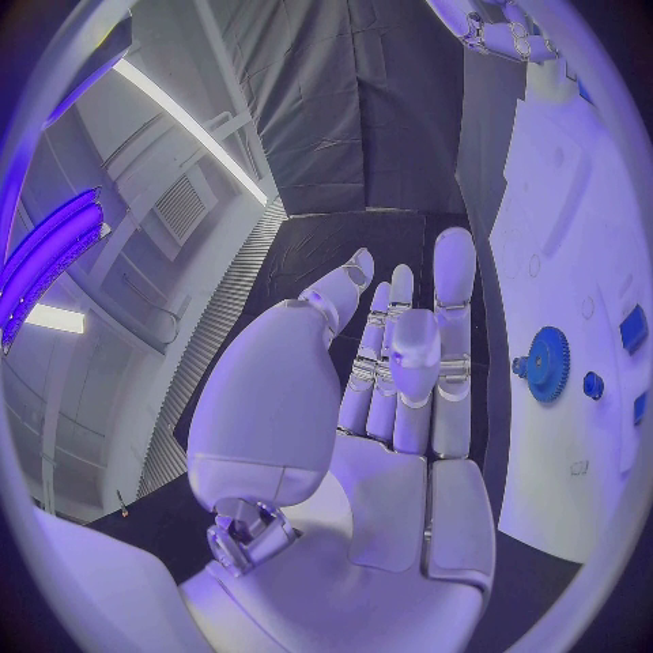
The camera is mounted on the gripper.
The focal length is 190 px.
- The surface at <250, 214> is how far from the camera? Tell me briefly.
- The camera is separated from the surface at <250, 214> by 1.71 m.
- The surface at <376, 206> is how far from the camera? Tell me briefly.
- The camera is separated from the surface at <376, 206> by 1.14 m.
- The surface at <382, 170> is how far from the camera? Tell me briefly.
- The camera is separated from the surface at <382, 170> by 0.95 m.
- The surface at <274, 125> is how far from the camera? Tell me briefly.
- The camera is separated from the surface at <274, 125> by 0.88 m.
- The surface at <261, 274> is how far from the camera? Tell me briefly.
- The camera is separated from the surface at <261, 274> by 1.22 m.
- The surface at <178, 231> is how far from the camera? Tell me briefly.
- The camera is separated from the surface at <178, 231> by 1.39 m.
